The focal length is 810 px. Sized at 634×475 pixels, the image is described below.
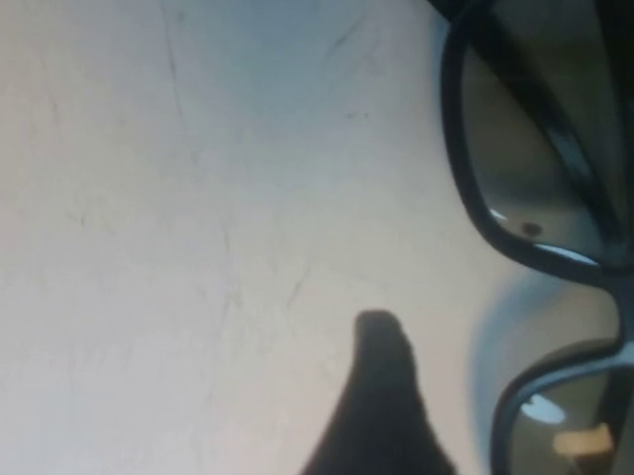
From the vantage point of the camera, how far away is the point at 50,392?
0.184 meters

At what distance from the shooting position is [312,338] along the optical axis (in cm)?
18.6

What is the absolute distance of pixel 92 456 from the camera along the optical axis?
0.188 meters

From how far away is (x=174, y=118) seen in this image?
6.84 inches

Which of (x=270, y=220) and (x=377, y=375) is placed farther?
(x=270, y=220)

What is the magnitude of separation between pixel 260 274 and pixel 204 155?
0.030m

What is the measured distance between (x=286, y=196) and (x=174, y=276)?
3.1 centimetres

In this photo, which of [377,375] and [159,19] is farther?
[159,19]

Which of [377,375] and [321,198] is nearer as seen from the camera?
[377,375]

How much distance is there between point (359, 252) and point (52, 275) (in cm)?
6.9

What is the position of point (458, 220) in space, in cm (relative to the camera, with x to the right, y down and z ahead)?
(3.2, -0.4, 18.3)

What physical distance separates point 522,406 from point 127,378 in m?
0.089

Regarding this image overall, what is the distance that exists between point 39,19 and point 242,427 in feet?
0.332

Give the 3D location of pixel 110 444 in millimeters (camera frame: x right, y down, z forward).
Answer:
(-48, 48, 188)

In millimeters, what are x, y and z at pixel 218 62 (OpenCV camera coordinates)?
(-21, -38, 172)

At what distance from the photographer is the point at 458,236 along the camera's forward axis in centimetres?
18.4

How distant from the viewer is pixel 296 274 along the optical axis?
0.183 m

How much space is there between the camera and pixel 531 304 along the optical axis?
0.618 ft

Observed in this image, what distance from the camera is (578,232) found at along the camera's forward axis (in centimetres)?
18.3

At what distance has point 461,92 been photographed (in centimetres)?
17.6

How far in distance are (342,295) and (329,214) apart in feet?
0.063
